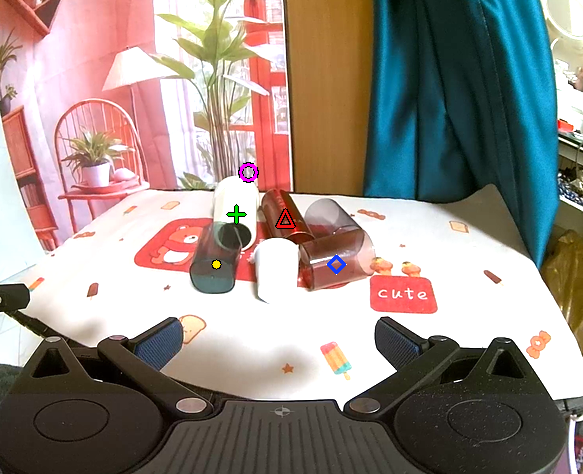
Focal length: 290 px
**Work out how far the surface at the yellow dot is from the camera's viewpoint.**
around 370 mm

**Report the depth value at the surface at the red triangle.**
around 463 mm

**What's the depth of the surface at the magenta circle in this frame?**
around 899 mm

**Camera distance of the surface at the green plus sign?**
around 452 mm

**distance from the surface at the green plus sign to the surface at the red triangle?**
around 77 mm

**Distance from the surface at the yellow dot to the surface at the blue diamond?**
around 154 mm

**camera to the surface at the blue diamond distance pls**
around 372 mm

